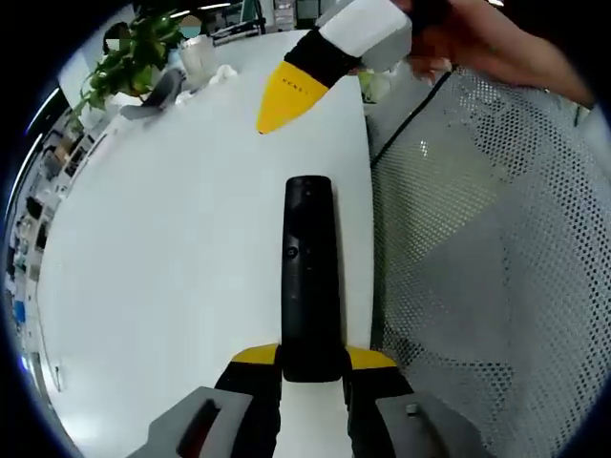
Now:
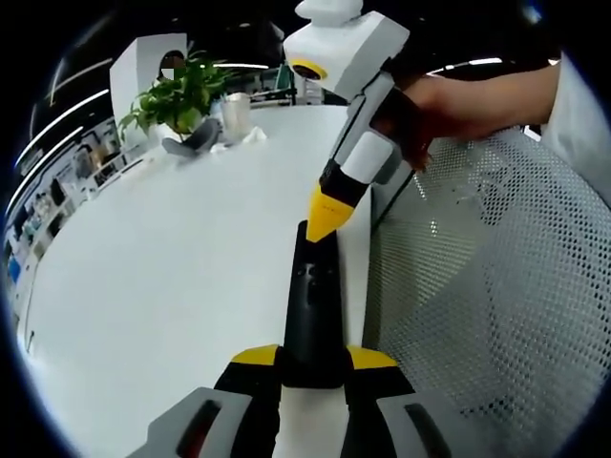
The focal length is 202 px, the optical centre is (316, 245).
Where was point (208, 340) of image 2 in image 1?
[217, 327]
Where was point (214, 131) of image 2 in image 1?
[176, 81]
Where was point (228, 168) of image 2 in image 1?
[197, 117]
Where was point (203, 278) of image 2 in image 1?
[195, 258]
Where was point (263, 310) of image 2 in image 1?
[265, 285]
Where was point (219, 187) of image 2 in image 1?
[190, 143]
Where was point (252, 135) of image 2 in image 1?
[219, 75]
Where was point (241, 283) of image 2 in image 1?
[235, 257]
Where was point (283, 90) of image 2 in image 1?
[249, 21]
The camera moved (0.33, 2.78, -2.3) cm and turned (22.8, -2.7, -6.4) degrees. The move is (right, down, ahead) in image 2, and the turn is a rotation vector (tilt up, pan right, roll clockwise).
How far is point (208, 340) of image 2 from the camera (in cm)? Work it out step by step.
Match in image 1: (217, 327)
Lens distortion: too large to triangulate
Depth by eye: about 12.2 cm
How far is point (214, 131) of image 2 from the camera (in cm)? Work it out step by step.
Match in image 1: (176, 81)
Lens distortion: too large to triangulate
Depth by eye: about 43.9 cm
